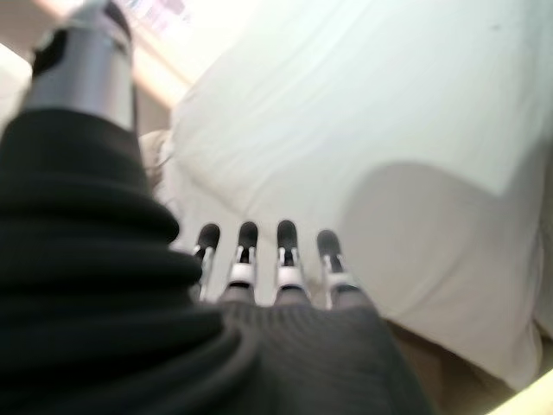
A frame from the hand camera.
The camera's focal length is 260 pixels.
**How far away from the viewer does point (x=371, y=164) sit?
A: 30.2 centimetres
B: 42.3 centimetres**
A

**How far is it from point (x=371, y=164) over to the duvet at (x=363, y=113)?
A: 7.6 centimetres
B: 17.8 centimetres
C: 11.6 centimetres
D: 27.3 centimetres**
A

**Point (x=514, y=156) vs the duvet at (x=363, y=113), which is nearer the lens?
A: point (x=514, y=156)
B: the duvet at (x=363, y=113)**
A

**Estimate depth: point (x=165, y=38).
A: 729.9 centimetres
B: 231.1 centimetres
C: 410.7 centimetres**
B

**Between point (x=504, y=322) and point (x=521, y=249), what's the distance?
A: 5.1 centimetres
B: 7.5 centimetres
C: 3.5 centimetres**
B

